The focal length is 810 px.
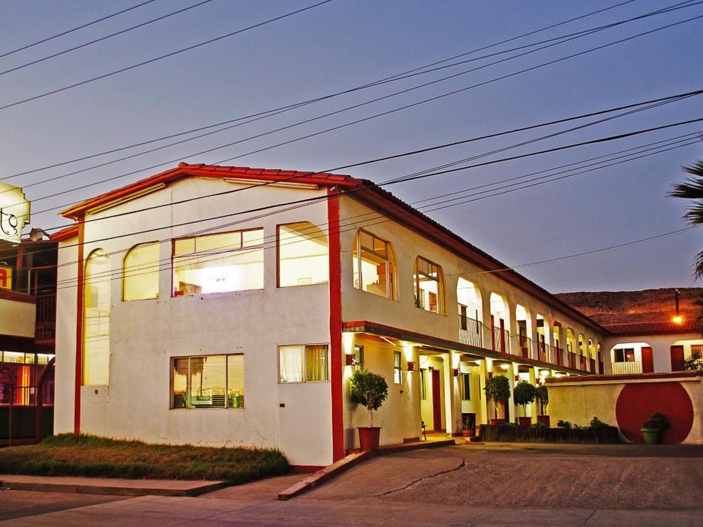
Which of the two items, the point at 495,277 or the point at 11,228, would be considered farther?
the point at 495,277

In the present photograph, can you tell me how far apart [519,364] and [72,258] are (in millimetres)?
20018

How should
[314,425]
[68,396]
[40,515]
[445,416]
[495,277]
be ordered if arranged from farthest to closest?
[495,277] → [445,416] → [68,396] → [314,425] → [40,515]

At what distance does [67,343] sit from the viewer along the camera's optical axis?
23.8 m

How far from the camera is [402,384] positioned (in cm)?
2331

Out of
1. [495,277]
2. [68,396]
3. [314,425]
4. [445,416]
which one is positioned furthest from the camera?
[495,277]

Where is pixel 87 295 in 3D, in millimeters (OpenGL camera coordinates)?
(-8022, -966, -24033)

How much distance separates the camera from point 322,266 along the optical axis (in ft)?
71.9

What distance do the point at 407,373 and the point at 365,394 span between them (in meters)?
4.42

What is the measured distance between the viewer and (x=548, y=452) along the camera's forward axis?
19805 mm

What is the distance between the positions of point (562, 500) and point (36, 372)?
19.9 metres

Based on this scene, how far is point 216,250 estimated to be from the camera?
21.8 metres

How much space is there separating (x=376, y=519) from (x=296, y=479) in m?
5.77

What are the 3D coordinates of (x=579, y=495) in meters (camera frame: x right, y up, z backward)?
(3.88, -3.98, -14.11)

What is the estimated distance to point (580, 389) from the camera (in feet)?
88.3

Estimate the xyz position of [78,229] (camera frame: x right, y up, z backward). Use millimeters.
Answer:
(-8399, 1046, -24335)

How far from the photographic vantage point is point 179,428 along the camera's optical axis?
836 inches

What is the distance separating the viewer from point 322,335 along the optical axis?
65.1ft

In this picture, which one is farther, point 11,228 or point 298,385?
point 11,228

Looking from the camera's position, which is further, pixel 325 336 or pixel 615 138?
pixel 325 336

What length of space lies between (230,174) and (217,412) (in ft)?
20.7

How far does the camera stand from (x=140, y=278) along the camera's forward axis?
75.5 ft

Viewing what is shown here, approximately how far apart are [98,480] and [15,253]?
13.0 meters
